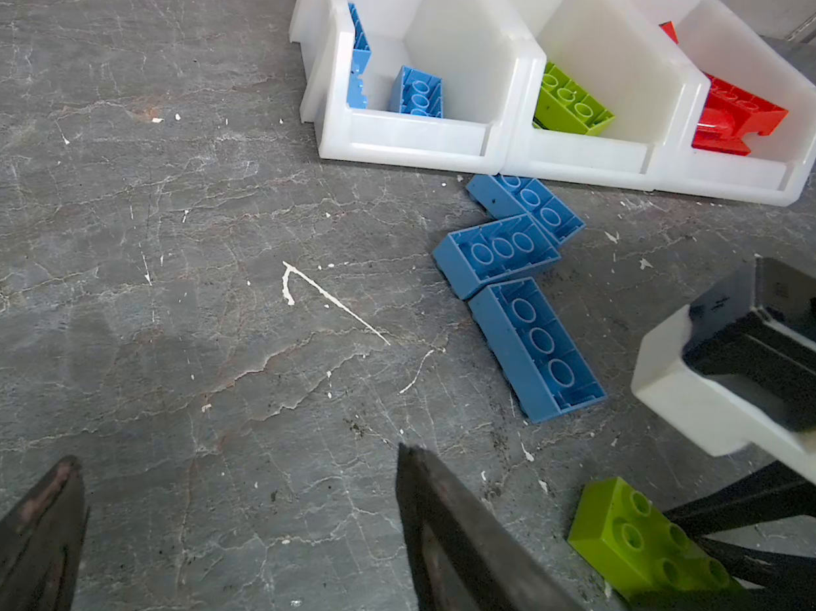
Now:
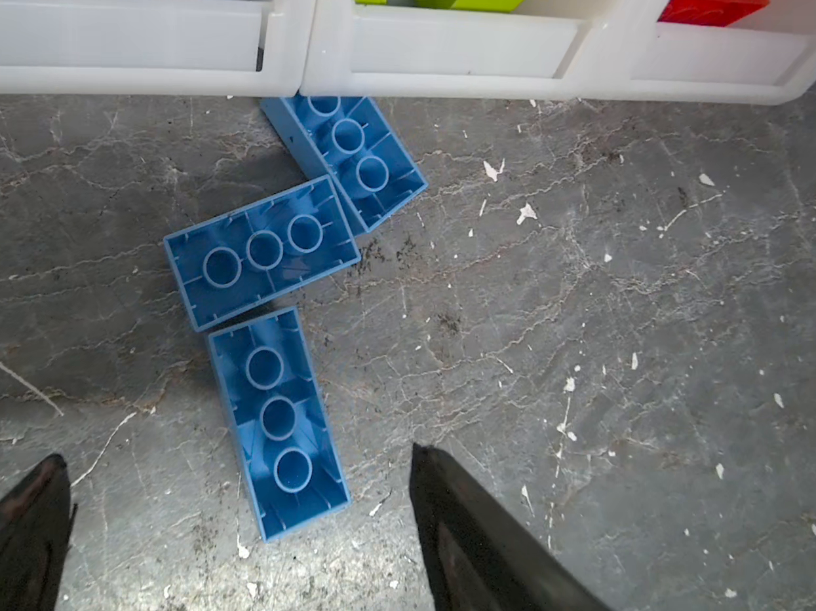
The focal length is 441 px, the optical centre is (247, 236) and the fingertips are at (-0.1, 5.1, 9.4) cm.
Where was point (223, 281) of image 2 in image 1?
[485, 260]
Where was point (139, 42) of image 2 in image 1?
[426, 137]
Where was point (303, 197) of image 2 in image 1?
[516, 223]
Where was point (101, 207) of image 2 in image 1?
[387, 232]
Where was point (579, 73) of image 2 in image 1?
[655, 171]
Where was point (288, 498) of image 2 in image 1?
[564, 389]
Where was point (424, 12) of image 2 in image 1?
[564, 134]
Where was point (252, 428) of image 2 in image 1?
[527, 345]
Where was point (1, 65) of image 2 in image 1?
[363, 143]
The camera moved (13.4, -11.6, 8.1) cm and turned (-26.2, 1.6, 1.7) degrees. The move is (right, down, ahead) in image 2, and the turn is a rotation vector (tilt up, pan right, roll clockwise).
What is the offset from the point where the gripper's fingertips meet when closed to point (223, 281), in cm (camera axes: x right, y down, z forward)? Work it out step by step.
Same point in image 1: (485, 260)
Lens distortion: small
Without the rotation = (485, 260) rotated by (26.2, -1.6, -1.7) degrees = (487, 41)
Parallax in x = 487 - 223 = 264 px
Pixels from centre = 487 - 247 = 240 px
Depth = (focal length * move right - pixels from centre * move ahead) / parallax = (441 * 13.4 - 240 * 8.1) / 264 = (5909.4 - 1944) / 264 = 3965.4 / 264 = 15.0 cm
Right of the camera = (x - centre x) * depth / focal length = (223 - 247) * 15.0 / 441 = -0.8 cm
Down from the camera = (y - centre y) * depth / focal length = (281 - 236) * 15.0 / 441 = 1.5 cm
Offset = (right, down, depth) - fingertips = (-0.8, 1.5, 15.0) - (-0.1, 5.1, 9.4) = (-0.7, -3.6, 5.6) cm
If I closed now, would that point be between the fingertips? no
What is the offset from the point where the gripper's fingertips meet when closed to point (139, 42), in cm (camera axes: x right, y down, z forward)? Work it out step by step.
Same point in image 1: (426, 137)
Lens distortion: small
Without the rotation = (426, 137) rotated by (26.2, -1.6, -1.7) degrees = (448, -123)
Parallax in x = 448 - 139 = 309 px
Pixels from centre = 448 - 247 = 201 px
Depth = (focal length * move right - pixels from centre * move ahead) / parallax = (441 * 13.4 - 201 * 8.1) / 309 = (5909.4 - 1628.1) / 309 = 4281.3 / 309 = 13.9 cm
Right of the camera ≈ -3.4 cm
Down from the camera ≈ -5.7 cm
Offset = (right, down, depth) - fingertips = (-3.4, -5.7, 13.9) - (-0.1, 5.1, 9.4) = (-3.3, -10.8, 4.5) cm
If I closed now, would that point be between the fingertips? no
